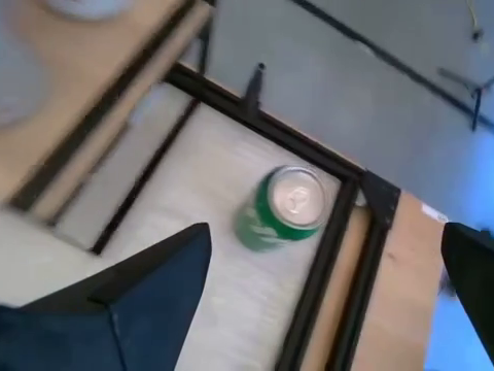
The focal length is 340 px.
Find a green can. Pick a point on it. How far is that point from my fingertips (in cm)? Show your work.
Where the fingertips would meet: pixel (330, 240), depth ~ 10.9 cm
Green can: pixel (282, 214), depth ~ 26.4 cm
Ahead = object depth - fingertip depth = 26.4 - 10.9 = 15.5 cm
Right of the fingertips ~ -2.3 cm
Down from the fingertips ~ 0.6 cm
Total distance = sqrt(ahead**2 + right**2 + down**2) = sqrt(15.5**2 + (-2.3)**2 + 0.6**2) = 15.7 cm
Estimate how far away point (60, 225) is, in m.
0.308
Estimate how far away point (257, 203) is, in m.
0.279
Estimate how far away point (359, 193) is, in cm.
42.3
